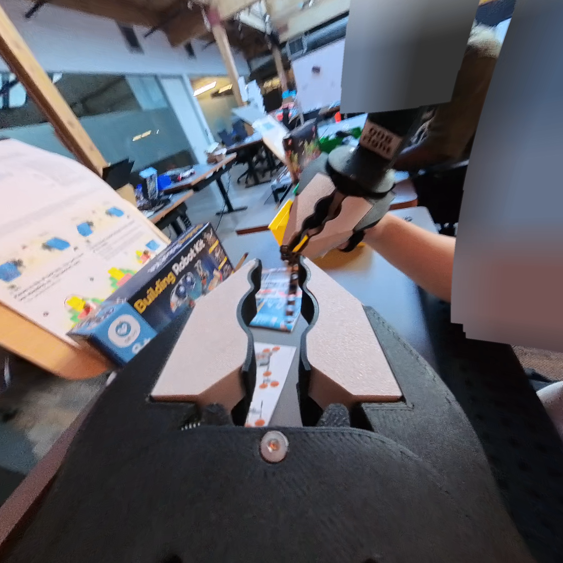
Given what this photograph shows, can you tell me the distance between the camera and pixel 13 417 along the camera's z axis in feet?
5.130

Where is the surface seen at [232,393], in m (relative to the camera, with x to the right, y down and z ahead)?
(-0.015, 0.034, 0.071)

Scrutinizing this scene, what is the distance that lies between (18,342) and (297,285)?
0.509 metres

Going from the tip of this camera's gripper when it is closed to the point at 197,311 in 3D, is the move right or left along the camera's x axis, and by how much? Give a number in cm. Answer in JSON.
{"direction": "left", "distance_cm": 3.2}

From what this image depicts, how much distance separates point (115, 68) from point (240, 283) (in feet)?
21.033

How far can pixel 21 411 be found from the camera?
1.586m

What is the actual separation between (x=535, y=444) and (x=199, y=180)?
9.746 feet

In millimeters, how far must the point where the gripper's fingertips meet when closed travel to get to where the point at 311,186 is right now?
108

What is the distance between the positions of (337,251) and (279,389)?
1.414 feet

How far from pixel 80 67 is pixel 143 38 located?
1.992 m

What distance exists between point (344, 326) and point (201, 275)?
44.9cm

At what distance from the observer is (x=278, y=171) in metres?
4.957

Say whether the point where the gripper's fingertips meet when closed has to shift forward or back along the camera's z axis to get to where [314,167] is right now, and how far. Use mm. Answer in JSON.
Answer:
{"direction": "forward", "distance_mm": 84}

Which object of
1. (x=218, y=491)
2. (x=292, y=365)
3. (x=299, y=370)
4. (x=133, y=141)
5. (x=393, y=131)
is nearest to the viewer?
(x=218, y=491)

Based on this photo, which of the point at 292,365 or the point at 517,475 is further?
the point at 292,365

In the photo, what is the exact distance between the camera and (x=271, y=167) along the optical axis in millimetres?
4963

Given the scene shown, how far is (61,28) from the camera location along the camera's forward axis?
3528 mm

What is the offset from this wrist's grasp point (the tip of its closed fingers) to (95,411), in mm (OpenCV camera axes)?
(-47, 48, -92)

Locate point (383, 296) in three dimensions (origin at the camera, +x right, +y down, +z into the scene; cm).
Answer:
(21.8, 3.2, 50.6)

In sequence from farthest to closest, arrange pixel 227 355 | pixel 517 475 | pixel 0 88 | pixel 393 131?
1. pixel 0 88
2. pixel 517 475
3. pixel 393 131
4. pixel 227 355

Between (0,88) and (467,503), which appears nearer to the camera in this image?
(467,503)

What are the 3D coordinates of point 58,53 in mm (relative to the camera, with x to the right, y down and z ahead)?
(-3276, -3345, 3466)

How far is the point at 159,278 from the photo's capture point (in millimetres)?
401

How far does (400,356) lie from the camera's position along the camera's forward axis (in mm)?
74

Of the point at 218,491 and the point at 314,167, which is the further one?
the point at 314,167

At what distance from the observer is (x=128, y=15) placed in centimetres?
455.3

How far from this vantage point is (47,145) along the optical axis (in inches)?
129.55
